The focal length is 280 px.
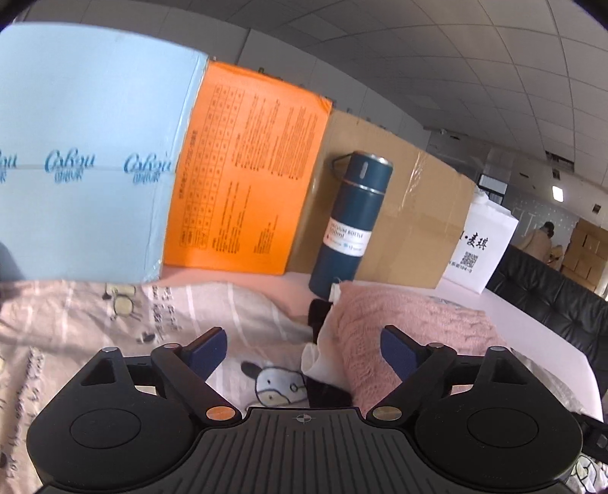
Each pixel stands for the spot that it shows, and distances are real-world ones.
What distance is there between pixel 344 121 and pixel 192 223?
27.0cm

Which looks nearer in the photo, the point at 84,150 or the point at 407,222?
the point at 84,150

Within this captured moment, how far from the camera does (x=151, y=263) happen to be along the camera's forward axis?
29.9 centimetres

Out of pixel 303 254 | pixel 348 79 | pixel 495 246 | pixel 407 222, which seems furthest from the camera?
pixel 348 79

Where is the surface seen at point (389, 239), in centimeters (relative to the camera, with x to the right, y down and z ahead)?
(16.0, -4.2, 52.1)

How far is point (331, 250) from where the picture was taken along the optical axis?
40.4cm

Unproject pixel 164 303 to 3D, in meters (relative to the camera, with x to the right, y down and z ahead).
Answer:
(-0.151, 0.045, 0.277)

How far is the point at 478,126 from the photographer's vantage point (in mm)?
3795

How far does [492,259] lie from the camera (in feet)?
2.230

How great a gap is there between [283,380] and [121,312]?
16.8 cm

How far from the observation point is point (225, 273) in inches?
15.78

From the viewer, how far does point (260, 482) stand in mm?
40

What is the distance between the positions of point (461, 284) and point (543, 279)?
105.0cm

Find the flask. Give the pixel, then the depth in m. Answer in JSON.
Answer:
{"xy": [350, 224], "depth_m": 0.386}

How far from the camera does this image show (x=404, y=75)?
3.202 meters

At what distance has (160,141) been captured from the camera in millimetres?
243

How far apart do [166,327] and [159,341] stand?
0.033 meters

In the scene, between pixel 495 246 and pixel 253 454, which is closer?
pixel 253 454

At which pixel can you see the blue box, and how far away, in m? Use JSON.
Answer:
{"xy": [87, 152], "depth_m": 0.192}
